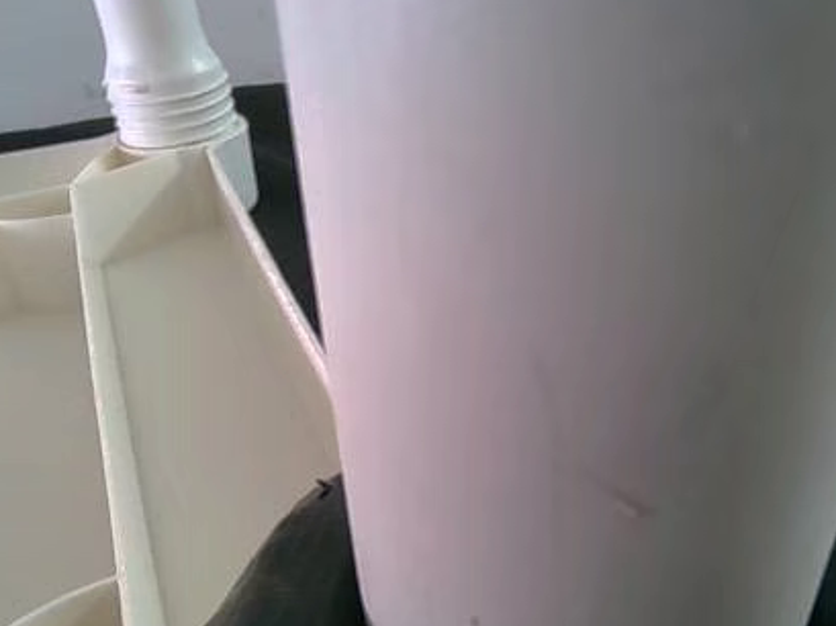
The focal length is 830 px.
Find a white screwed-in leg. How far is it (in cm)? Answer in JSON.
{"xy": [166, 80], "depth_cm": 31.8}
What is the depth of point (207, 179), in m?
0.325
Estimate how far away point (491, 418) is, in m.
0.052
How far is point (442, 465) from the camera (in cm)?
5.4
